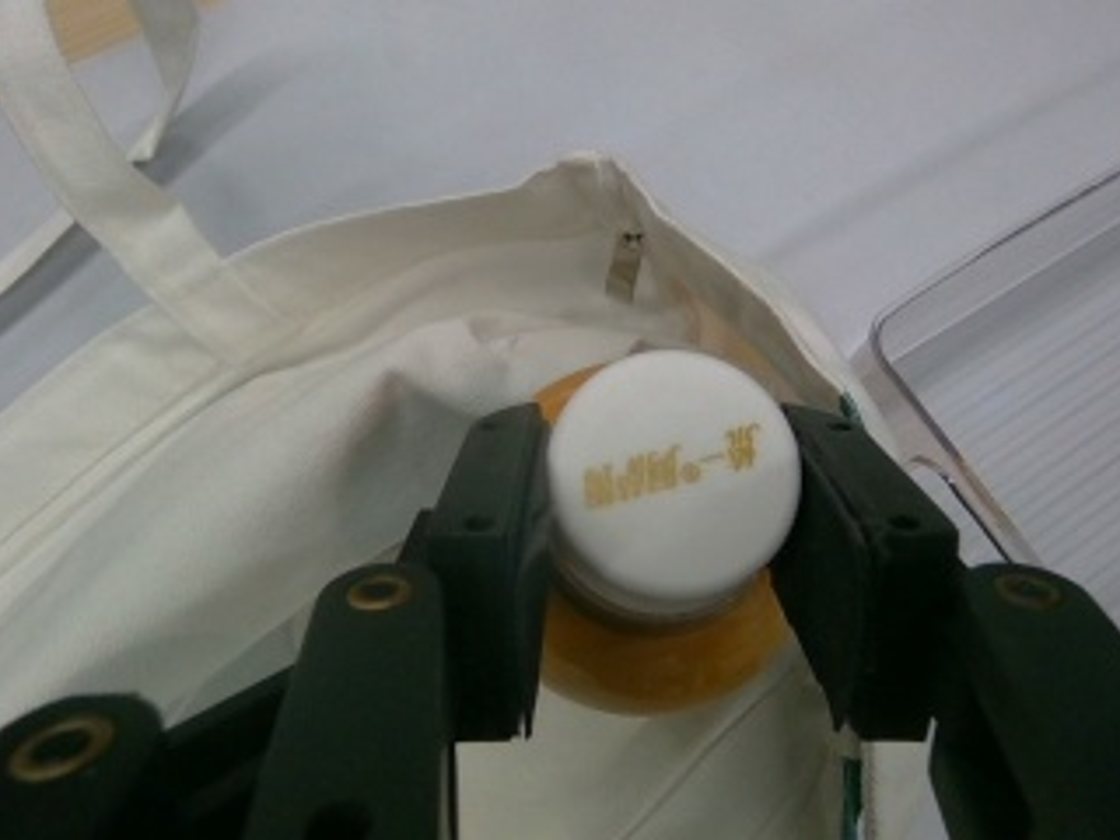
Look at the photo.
Grasp planning: width of the white cap? Use meters. Digits only.
Answer:
0.029
